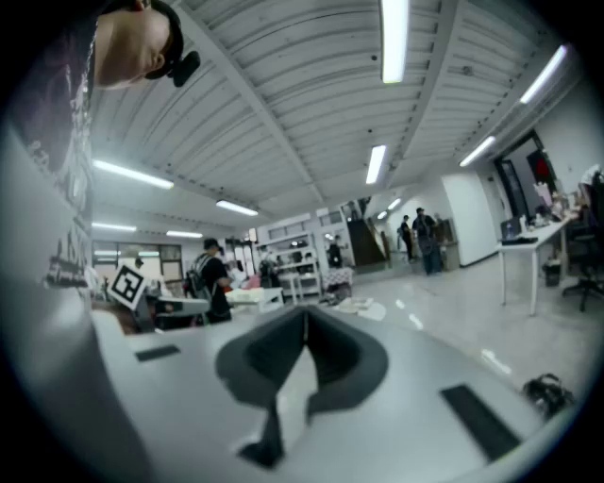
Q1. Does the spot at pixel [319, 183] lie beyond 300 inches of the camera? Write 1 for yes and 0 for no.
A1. 0

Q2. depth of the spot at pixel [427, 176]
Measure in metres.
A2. About 3.17 metres from the camera.

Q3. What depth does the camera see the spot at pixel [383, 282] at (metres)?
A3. 3.64 metres.

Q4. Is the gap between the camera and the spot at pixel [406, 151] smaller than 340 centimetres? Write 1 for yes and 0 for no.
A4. 1

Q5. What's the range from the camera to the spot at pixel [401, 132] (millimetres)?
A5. It's about 1846 millimetres away.

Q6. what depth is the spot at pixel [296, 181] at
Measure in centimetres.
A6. The depth is 317 centimetres.

